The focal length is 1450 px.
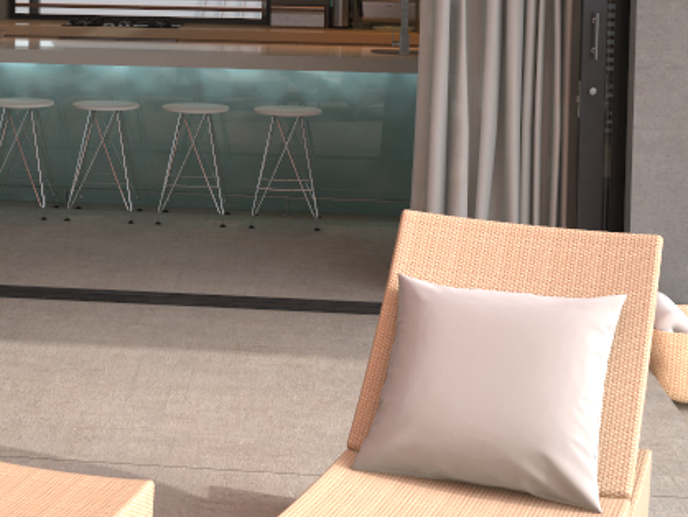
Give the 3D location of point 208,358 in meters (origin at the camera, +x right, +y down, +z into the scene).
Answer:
(-0.51, 0.37, 5.61)

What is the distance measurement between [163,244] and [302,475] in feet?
10.1

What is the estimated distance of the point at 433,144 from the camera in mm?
6367

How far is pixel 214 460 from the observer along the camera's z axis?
4.58m

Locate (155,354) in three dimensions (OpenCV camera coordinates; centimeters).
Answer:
(-71, 36, 562)

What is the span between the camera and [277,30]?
10118 mm

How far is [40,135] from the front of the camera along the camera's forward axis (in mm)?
8314

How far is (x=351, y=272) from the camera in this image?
6.99 meters

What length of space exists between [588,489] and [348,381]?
1.90 m

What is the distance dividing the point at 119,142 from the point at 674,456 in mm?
4337

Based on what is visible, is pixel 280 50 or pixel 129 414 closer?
pixel 129 414

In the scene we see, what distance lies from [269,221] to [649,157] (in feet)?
8.71

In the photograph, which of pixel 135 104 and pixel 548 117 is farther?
pixel 135 104

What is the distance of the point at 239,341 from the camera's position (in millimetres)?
5844

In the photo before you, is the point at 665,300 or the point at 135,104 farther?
the point at 135,104

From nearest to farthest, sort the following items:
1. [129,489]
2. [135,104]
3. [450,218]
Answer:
1. [129,489]
2. [450,218]
3. [135,104]

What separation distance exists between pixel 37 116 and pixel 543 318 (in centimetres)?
478

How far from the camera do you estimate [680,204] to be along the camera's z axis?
238 inches

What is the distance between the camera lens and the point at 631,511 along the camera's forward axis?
3.75m

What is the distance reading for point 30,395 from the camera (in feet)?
16.6

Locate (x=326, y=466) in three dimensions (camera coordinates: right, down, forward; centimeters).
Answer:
(-6, 61, 459)

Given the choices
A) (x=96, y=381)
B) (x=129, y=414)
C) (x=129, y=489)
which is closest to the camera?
(x=129, y=489)

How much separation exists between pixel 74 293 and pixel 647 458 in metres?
3.08
